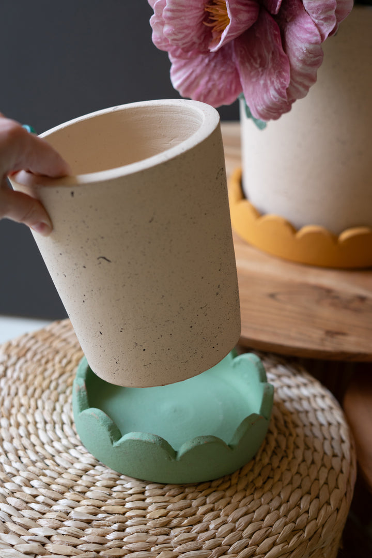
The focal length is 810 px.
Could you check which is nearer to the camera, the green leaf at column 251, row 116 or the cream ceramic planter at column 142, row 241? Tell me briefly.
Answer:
The cream ceramic planter, it seems.
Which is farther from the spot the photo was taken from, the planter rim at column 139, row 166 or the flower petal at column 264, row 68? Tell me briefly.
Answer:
My answer is the flower petal.
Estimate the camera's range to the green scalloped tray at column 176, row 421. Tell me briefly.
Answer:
Close to 61.0 centimetres.
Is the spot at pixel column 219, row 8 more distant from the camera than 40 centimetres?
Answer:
Yes
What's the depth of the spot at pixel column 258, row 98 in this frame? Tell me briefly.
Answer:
Somewhere near 58.3 centimetres.
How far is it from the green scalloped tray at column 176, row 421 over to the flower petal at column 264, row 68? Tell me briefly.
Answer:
Roughly 26.5 centimetres.
